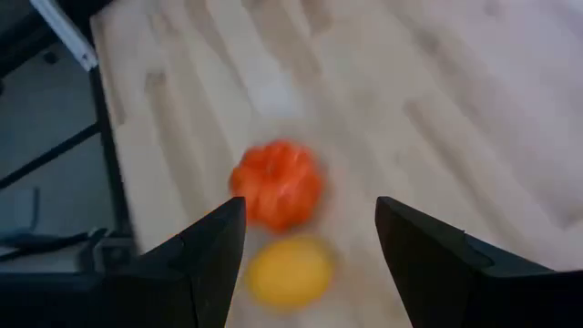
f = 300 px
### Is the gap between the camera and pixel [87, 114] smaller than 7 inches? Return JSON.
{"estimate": false}

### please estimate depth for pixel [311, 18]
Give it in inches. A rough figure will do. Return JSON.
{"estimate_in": 14}

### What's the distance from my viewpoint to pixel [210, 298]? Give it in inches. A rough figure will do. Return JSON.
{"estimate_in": 3}

